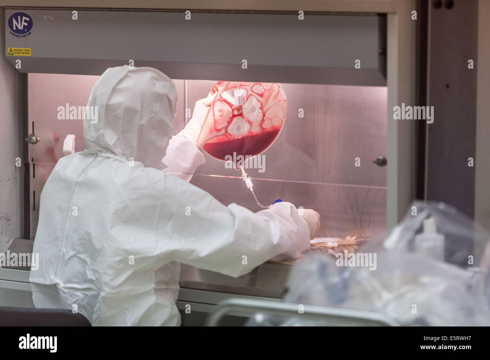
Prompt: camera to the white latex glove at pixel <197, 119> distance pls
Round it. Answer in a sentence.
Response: The camera is 2.6 meters from the white latex glove at pixel <197, 119>.

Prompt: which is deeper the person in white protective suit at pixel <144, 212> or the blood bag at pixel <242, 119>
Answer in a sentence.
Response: The blood bag lies farther out.

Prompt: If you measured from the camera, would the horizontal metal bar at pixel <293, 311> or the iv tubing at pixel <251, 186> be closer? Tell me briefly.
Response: The horizontal metal bar, I think.

